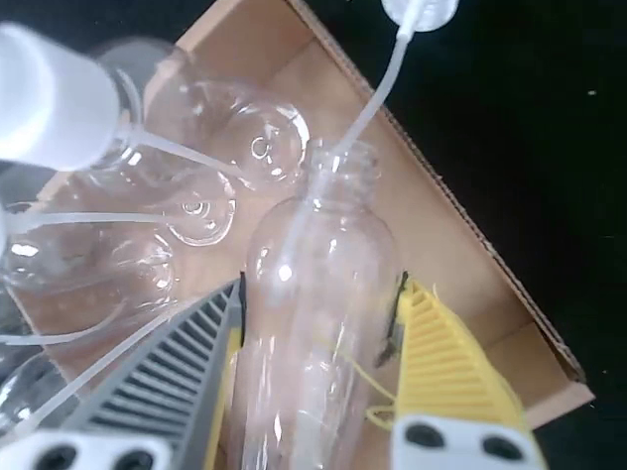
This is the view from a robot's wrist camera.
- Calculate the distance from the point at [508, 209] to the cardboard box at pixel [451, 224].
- 2.3 centimetres.
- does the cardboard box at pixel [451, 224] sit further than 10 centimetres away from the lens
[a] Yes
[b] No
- a
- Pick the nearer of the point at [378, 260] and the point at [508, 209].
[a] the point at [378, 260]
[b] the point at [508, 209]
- a
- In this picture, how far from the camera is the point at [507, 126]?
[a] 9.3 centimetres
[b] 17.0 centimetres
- b
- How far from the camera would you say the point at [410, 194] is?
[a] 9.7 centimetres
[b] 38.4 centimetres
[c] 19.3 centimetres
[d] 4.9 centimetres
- c
